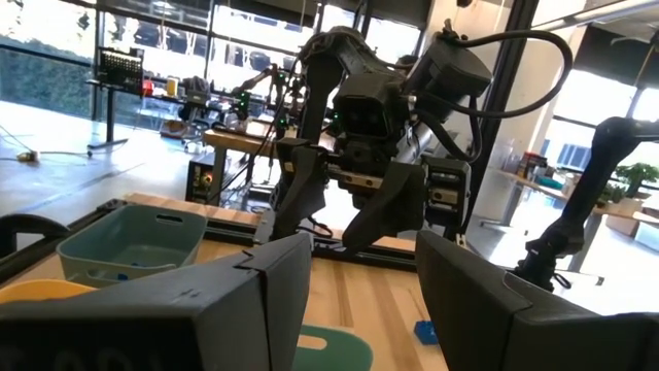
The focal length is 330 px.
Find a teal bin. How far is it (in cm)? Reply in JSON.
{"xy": [140, 242], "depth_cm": 59.2}
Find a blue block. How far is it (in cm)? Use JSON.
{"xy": [424, 329], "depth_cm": 52.9}
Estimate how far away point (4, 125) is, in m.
3.642
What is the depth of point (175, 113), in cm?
409.5
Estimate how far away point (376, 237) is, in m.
0.258
